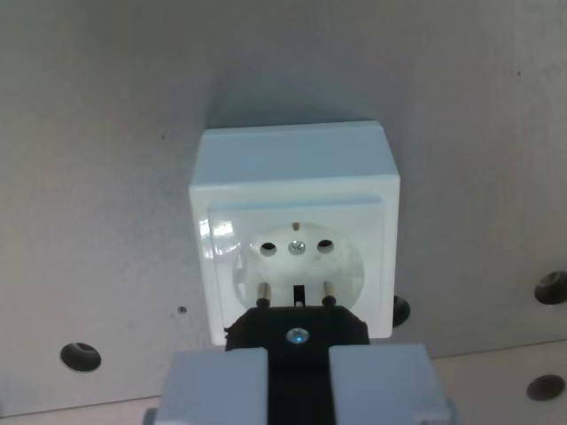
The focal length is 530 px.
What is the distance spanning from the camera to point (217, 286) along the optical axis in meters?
0.170

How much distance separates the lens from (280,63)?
7.16 inches

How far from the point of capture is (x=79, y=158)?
0.198 m

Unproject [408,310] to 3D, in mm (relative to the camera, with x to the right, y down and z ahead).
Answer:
(52, 40, 235)

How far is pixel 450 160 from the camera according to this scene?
0.660 feet

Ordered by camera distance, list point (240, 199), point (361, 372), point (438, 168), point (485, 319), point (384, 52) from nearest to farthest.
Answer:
point (361, 372) < point (240, 199) < point (384, 52) < point (438, 168) < point (485, 319)

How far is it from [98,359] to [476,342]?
17.4 centimetres

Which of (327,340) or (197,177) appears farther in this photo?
(197,177)

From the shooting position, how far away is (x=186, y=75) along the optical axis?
183 mm

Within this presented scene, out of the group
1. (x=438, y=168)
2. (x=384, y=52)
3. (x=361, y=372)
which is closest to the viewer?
(x=361, y=372)

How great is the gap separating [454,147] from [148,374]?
0.170 meters

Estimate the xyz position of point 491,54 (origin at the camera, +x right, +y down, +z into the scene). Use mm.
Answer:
(68, -56, 182)

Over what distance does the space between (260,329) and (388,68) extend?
10.8 cm

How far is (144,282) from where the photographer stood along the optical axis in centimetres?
22.5

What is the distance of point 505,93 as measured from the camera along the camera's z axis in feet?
0.620

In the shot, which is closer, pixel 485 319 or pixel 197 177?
pixel 197 177

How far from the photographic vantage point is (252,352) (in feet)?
0.351

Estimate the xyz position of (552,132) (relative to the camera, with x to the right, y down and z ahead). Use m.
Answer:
(0.096, -0.032, 0.197)

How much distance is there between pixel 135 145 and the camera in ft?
0.641

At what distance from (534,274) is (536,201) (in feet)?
0.118

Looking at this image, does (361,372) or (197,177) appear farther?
(197,177)

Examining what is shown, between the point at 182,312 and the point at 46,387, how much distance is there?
0.081 m

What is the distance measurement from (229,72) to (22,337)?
0.154m
